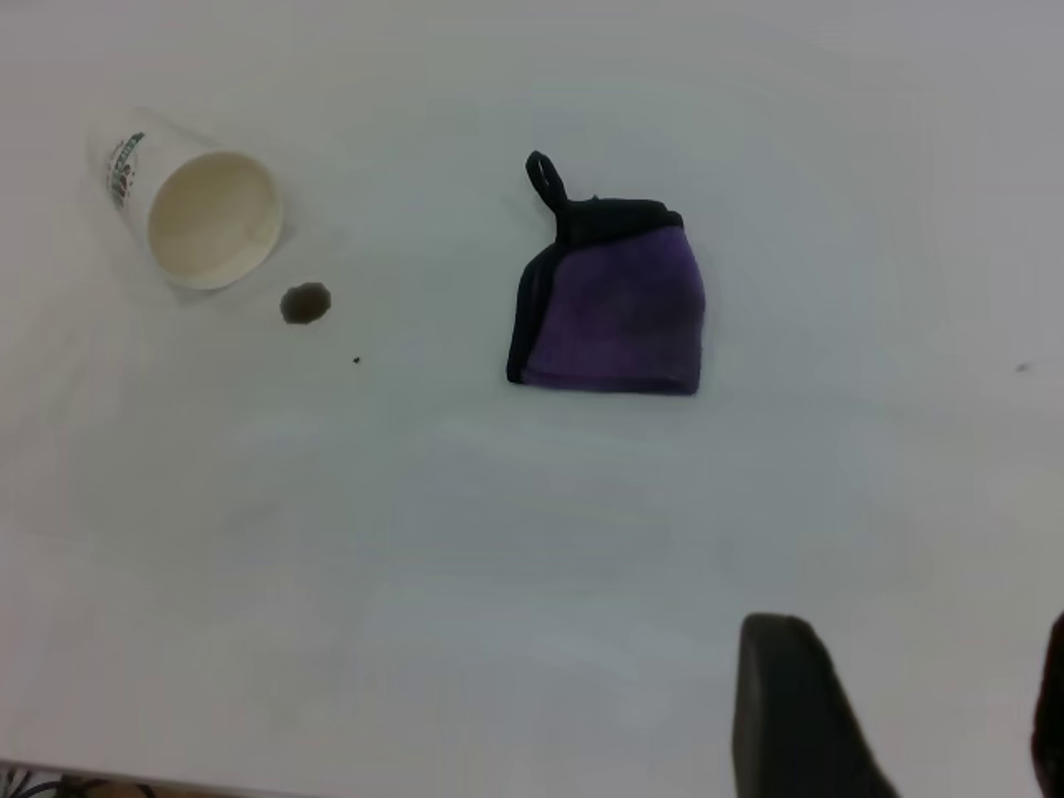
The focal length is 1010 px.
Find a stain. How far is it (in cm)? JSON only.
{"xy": [305, 303], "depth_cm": 61.6}
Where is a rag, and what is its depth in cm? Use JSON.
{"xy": [617, 306], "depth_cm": 56.9}
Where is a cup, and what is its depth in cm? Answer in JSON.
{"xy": [198, 206], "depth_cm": 63.3}
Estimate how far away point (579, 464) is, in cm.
53.9
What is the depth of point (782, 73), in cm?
68.1
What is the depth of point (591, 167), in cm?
65.3
